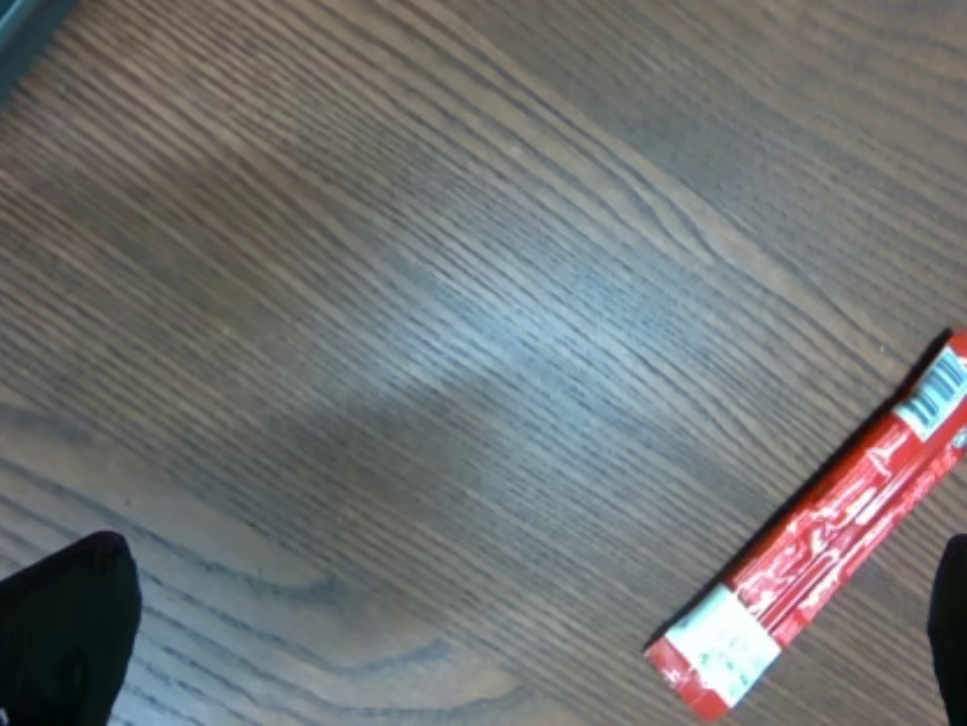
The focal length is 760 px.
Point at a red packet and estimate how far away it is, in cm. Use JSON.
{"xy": [740, 625], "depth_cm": 23.9}
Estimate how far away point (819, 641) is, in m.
0.254
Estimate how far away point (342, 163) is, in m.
0.222
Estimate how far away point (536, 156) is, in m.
0.236
